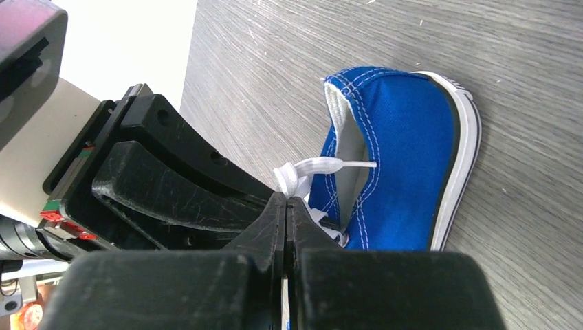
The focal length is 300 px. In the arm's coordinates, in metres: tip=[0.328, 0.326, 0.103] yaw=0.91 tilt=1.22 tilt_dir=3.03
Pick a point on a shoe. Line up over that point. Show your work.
Shoe: pixel (405, 132)
Where the gripper would land: (287, 199)
Offset right in the image ~ 0.042 m
Offset up in the image ~ 0.033 m
Image right, in the arm's axes = (cos(yaw), sin(yaw)) = (cos(0.91), sin(0.91)) = (0.614, 0.790)
Image up, in the arm's axes = (-sin(yaw), cos(yaw)) = (-0.790, 0.614)
Move = offset right * image right + offset up * image up = 0.042 * (0.614, 0.790) + 0.033 * (-0.790, 0.614) = (0.000, 0.053) m
Goal = tip + move = (0.328, 0.326) + (0.000, 0.053) = (0.328, 0.379) m
Distance to move = sqrt(0.000**2 + 0.053**2) = 0.053 m
Already lined up (within 0.02 m)? 0.053 >= 0.02, so no
